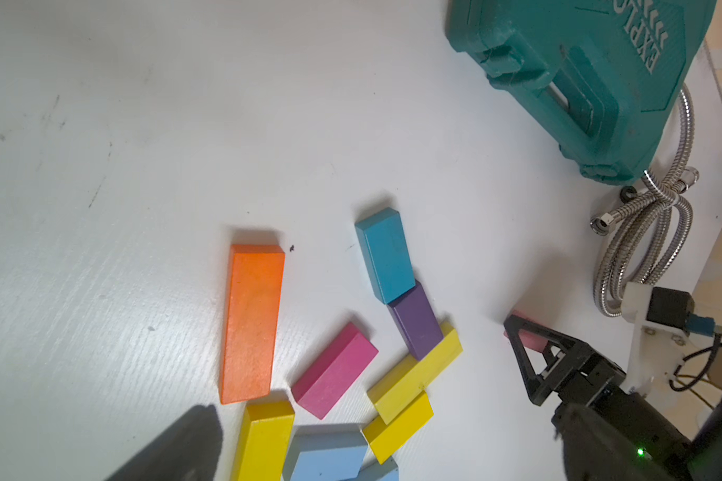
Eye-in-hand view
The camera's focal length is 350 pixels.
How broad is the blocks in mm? 30 millimetres
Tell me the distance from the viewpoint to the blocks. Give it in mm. 205 millimetres
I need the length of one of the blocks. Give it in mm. 93 millimetres
